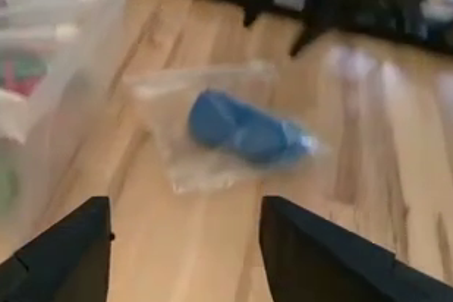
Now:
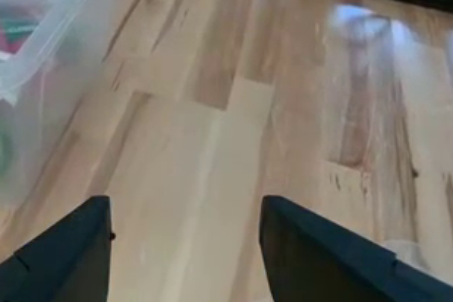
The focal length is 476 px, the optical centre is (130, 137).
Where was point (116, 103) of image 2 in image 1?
[118, 140]
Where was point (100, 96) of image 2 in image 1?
[102, 132]
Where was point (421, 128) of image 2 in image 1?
[412, 166]
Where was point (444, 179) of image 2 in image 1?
[435, 217]
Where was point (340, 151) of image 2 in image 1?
[334, 189]
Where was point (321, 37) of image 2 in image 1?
[315, 78]
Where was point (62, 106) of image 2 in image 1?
[66, 143]
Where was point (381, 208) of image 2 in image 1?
hidden
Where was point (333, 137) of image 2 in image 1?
[327, 174]
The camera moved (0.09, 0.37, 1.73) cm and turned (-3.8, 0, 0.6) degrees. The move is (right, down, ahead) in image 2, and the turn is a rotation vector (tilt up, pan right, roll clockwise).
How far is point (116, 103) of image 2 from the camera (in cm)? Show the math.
Match in image 1: (118, 140)
Lens distortion: small
With the camera's turn undone = (118, 140) rotated by (3.8, 0, -0.6) degrees = (118, 109)
Parallax in y = 109 - 103 = 6 px, too small to triangulate
Depth by eye ~ 44.6 cm
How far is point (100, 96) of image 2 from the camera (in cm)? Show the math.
Match in image 1: (102, 132)
Lens distortion: small
With the camera's turn undone = (102, 132) rotated by (3.8, 0, -0.6) degrees = (102, 101)
Parallax in y = 101 - 96 = 5 px, too small to triangulate
Depth by eye ~ 45.2 cm
